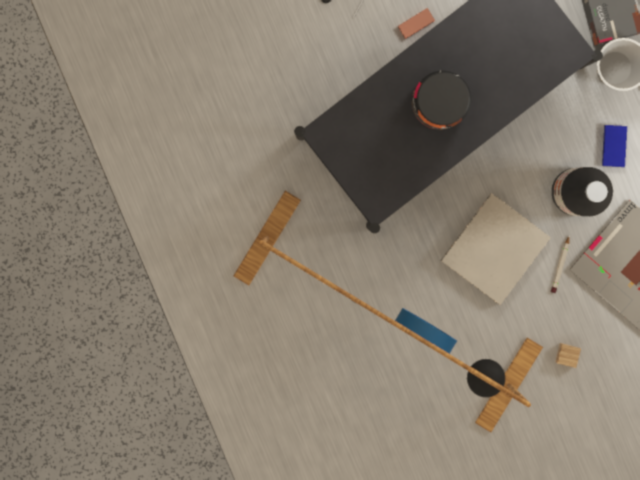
1. hey which is further back, the jar at (441, 100) or the surface at (19, 428)
(1) the surface at (19, 428)
(2) the jar at (441, 100)
1
2. What's the depth of the surface at (250, 265) in this frame?
(1) 635 centimetres
(2) 378 centimetres
2
3. Find the depth of the cup at (620, 64).
(1) 378 centimetres
(2) 189 centimetres
1
4. Who's farther from the camera here, the block at (416, 23) or the surface at (159, 473)?
(1) the surface at (159, 473)
(2) the block at (416, 23)
1
